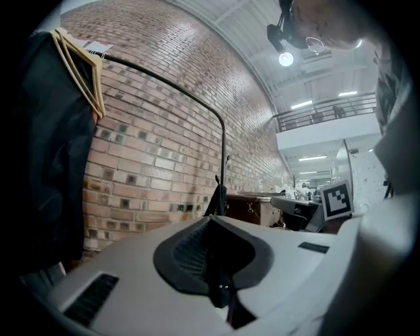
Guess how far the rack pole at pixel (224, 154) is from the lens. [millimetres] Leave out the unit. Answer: 562
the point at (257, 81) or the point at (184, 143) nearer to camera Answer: point at (184, 143)
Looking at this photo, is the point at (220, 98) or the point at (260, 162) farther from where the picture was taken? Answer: point at (260, 162)
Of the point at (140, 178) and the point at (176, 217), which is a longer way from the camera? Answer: point at (176, 217)
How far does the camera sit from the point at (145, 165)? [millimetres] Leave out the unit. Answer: 474
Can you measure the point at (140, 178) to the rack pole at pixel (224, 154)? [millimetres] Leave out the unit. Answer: 475
